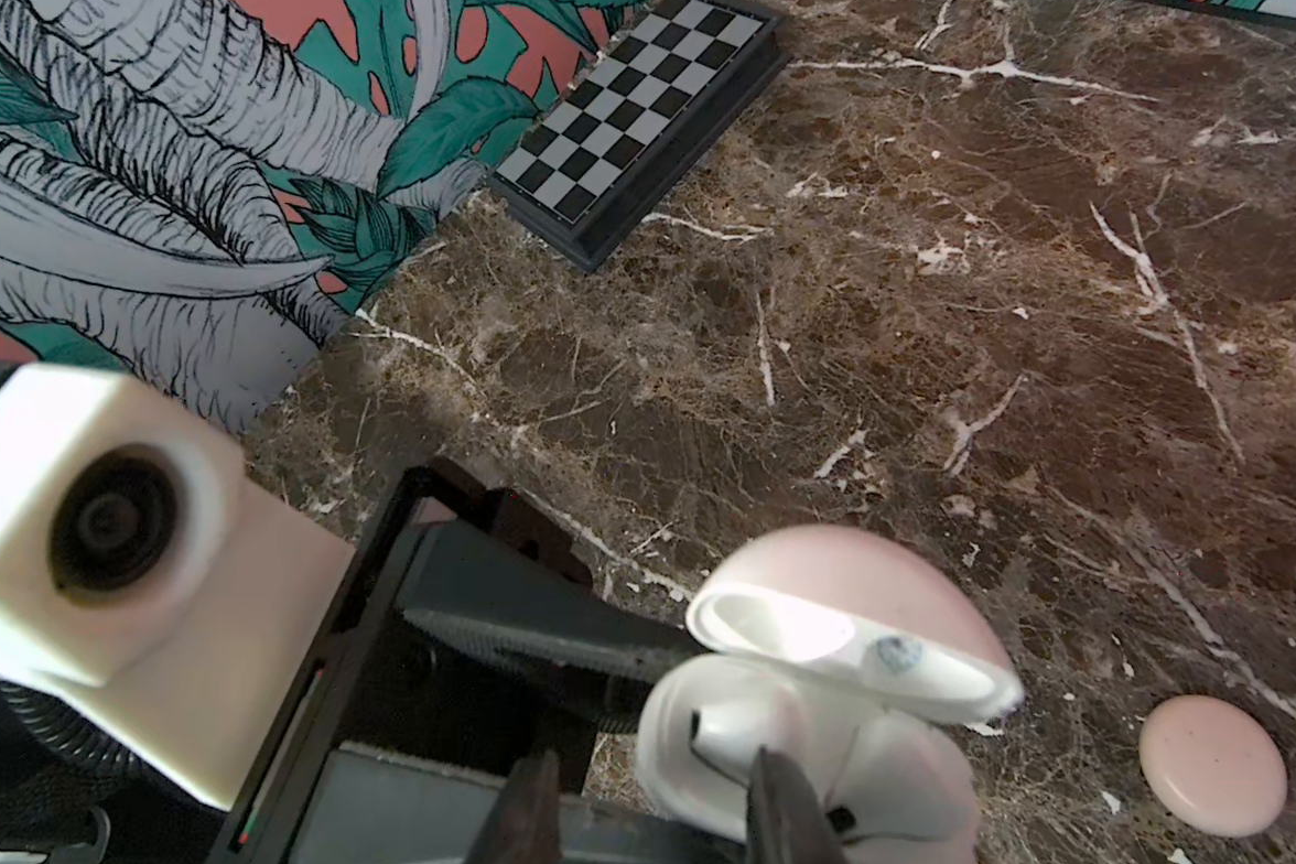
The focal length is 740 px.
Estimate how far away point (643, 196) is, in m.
0.584
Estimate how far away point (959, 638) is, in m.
0.101
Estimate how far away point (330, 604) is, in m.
0.163
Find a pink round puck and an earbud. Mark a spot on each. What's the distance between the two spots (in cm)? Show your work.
Pink round puck: pixel (1213, 766), depth ≈ 30.3 cm
Earbud: pixel (729, 722), depth ≈ 10.3 cm
Difference across the image ≈ 24.6 cm
Depth difference = 30.3 − 10.3 = 20.0 cm
Straight-line distance = √(difference across the image² + depth difference²) = √(24.6² + 20.0²) = 31.7 cm
